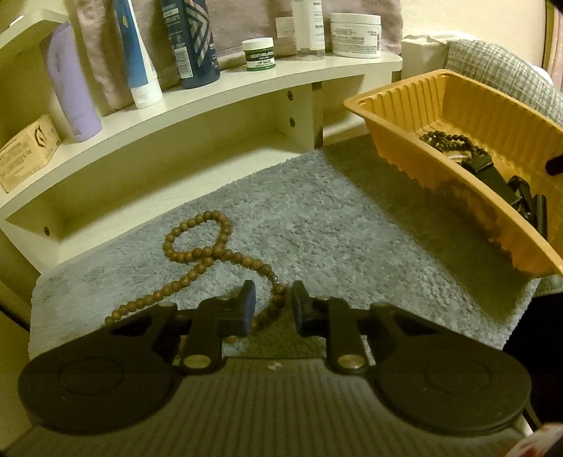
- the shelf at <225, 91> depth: 18.9 centimeters
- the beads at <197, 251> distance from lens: 19.1 centimeters
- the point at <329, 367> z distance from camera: 5.8 centimeters
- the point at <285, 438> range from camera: 3.6 centimeters
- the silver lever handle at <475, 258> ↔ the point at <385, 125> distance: not in the image
